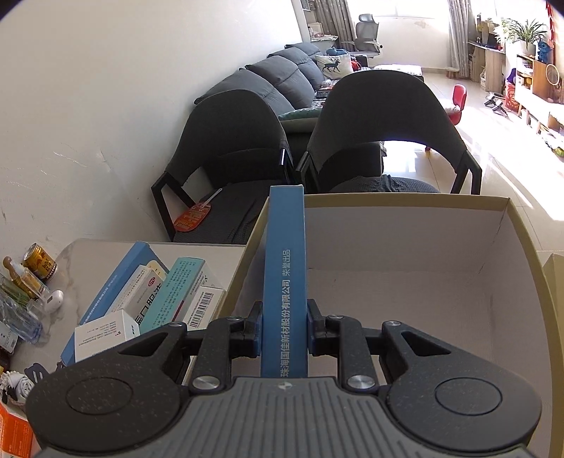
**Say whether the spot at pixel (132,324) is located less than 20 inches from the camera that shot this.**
yes

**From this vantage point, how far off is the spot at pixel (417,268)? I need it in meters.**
0.269 meters

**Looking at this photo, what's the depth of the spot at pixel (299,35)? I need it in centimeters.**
254.0 centimeters

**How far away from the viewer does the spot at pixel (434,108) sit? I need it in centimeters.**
61.3 centimeters

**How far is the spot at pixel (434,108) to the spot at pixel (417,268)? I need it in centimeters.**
62.4 centimeters

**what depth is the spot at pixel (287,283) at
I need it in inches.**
4.9 inches

